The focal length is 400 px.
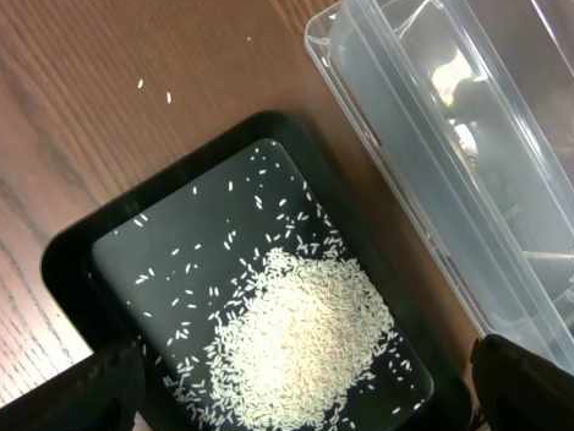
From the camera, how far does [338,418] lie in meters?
0.302

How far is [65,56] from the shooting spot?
0.283 metres

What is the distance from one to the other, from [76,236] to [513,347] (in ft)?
0.844

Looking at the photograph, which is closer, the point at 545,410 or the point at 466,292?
the point at 545,410

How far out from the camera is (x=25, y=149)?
0.277 meters

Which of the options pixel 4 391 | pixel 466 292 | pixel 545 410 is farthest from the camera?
pixel 466 292

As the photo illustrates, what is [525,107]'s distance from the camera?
12.70 inches

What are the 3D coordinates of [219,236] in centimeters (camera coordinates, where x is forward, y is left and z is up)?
(29.1, 4.8, -1.6)

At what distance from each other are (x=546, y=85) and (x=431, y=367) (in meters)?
0.236

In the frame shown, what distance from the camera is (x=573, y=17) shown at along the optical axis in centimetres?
24.4

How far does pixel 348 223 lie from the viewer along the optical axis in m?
0.306

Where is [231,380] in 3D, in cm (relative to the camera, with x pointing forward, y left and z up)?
(29.1, 4.0, -12.0)

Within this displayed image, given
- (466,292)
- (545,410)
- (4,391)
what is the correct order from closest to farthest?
(545,410) → (4,391) → (466,292)

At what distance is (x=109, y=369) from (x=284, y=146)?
0.764ft

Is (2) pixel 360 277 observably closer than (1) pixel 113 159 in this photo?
No

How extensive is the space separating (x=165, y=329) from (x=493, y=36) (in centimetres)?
33.5

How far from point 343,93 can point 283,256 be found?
134mm

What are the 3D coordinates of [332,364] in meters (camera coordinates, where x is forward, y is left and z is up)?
(0.302, -0.035, -0.114)

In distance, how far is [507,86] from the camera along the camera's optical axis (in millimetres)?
325

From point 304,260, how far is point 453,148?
13.4cm

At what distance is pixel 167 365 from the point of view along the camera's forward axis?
0.936ft

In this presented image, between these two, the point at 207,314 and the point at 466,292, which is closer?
the point at 207,314

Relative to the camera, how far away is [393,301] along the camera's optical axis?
312mm
